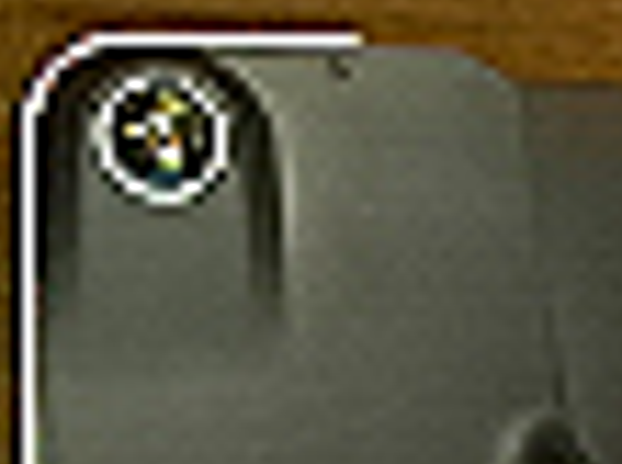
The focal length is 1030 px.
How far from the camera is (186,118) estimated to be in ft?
1.507

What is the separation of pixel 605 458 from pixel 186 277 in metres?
0.216

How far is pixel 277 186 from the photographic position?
469 mm

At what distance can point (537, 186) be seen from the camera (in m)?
0.549

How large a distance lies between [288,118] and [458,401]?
0.151 meters

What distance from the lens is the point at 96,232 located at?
0.447 meters

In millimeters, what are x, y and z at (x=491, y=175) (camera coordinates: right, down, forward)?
(87, -28, 492)

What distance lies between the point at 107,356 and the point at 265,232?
0.279 feet

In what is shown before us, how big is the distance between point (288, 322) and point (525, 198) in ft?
0.437

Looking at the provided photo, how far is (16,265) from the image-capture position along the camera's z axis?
0.456m

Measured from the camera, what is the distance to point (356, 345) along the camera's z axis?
447 millimetres

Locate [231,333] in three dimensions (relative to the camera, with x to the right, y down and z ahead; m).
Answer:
(-0.032, 0.043, 0.441)

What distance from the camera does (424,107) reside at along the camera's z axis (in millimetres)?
501

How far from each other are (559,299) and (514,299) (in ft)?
0.203

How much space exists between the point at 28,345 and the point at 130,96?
0.371ft

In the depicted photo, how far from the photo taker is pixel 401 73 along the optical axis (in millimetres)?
506

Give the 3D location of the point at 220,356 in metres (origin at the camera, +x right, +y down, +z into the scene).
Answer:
(-0.036, 0.052, 0.436)

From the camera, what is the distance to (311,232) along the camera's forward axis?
1.522 ft
